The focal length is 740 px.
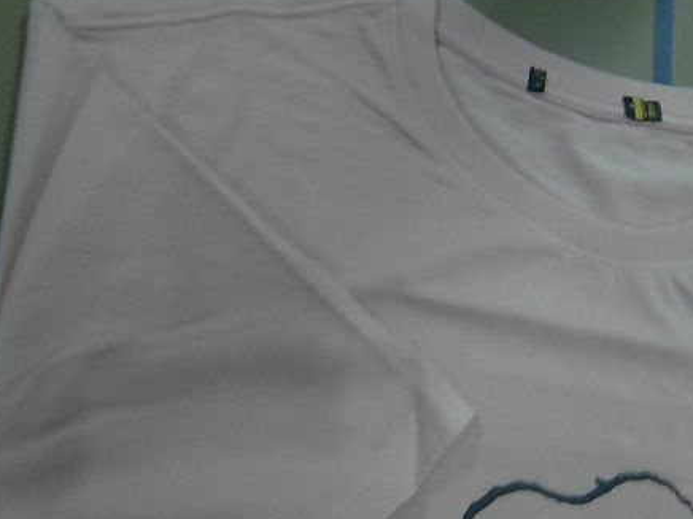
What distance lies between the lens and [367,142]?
11.53 inches

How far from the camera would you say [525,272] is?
0.29 meters

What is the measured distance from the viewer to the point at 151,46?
0.931ft

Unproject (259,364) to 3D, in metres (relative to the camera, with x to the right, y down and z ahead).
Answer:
(-0.030, 0.036, 0.255)

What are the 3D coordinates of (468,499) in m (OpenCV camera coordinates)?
(0.043, 0.085, 0.257)

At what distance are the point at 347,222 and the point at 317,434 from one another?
0.08m

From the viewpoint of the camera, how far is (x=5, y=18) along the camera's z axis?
27.4cm

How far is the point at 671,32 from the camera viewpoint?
0.35 metres

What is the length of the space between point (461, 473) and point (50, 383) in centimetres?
14.1

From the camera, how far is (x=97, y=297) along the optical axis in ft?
0.82

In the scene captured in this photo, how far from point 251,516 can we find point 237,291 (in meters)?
0.08

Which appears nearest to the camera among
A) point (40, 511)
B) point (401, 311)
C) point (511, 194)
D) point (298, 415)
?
point (40, 511)

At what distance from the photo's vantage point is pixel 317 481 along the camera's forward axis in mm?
246

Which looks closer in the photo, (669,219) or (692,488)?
(692,488)

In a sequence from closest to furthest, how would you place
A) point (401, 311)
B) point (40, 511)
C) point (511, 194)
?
point (40, 511) → point (401, 311) → point (511, 194)

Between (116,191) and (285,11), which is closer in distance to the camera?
(116,191)

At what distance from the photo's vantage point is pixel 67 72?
0.27 metres

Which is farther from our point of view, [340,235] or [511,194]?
[511,194]

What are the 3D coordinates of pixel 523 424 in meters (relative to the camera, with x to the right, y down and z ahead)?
(0.066, 0.062, 0.270)

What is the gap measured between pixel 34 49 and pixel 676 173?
26.4cm

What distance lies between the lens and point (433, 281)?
11.02 inches

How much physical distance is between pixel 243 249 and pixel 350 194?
0.153 feet

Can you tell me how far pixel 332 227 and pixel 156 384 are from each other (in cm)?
8.4
